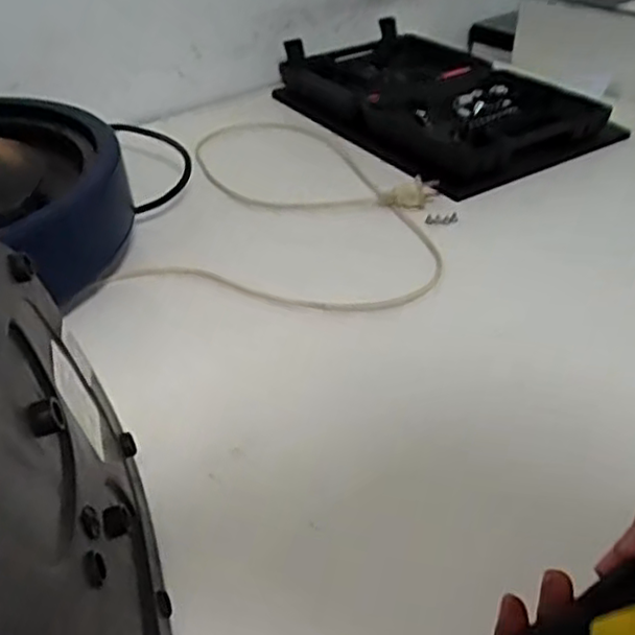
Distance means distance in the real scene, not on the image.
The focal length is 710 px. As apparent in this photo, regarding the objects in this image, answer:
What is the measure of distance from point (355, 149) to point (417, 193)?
0.139 m

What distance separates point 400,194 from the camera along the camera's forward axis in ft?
2.138

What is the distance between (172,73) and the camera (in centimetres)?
87.8

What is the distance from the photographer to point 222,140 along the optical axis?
0.804m

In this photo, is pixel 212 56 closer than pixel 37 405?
No

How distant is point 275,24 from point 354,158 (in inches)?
10.97

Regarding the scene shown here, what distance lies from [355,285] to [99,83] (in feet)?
1.529

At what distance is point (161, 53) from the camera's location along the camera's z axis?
0.840 metres

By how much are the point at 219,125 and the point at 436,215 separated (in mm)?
311

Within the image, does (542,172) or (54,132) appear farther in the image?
(542,172)

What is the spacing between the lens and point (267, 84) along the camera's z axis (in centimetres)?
95.3

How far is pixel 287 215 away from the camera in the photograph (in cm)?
66.8

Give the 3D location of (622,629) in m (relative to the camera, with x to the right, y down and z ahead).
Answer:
(0.108, 0.110, 0.251)

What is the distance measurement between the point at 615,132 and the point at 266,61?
1.483ft

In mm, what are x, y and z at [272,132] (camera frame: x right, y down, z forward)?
(-52, -213, 814)

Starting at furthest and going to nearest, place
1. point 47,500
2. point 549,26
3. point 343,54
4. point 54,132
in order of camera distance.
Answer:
point 343,54 > point 549,26 > point 54,132 > point 47,500

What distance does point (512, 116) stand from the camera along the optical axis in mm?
732

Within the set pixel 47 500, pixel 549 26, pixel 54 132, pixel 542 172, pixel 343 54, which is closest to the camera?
pixel 47 500

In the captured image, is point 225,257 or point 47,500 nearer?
point 47,500

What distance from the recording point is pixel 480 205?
659 millimetres

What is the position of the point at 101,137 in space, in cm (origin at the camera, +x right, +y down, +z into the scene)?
(-18.2, -15.2, 59.8)

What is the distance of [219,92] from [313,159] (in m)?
0.222

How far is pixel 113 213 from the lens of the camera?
589 millimetres
